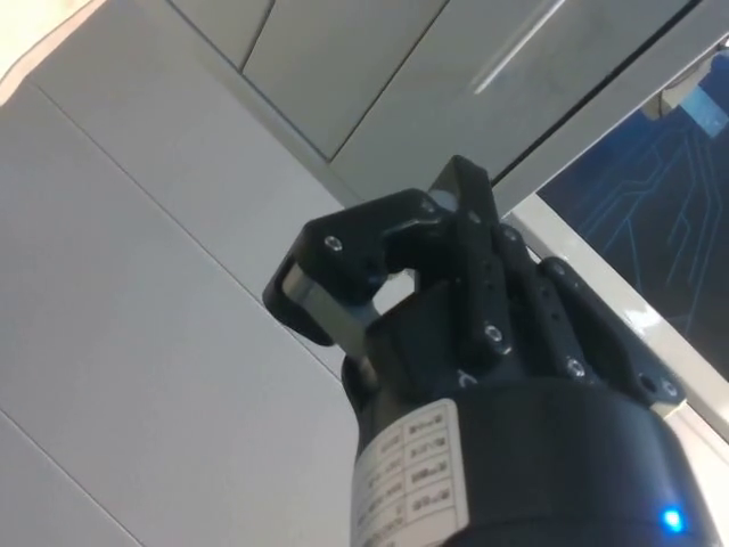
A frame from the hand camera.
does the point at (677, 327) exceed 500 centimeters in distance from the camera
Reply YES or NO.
NO
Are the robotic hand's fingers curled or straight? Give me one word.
Curled
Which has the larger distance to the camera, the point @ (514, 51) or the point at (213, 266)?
The point at (213, 266) lies farther out.
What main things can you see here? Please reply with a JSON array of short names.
["black robotic hand", "white label", "small blue light", "pale grey panels", "dark blue panel"]
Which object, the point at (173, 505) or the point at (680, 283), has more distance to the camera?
I think the point at (680, 283).
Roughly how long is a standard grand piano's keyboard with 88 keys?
About 1.2 metres
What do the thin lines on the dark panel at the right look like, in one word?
Circuitry
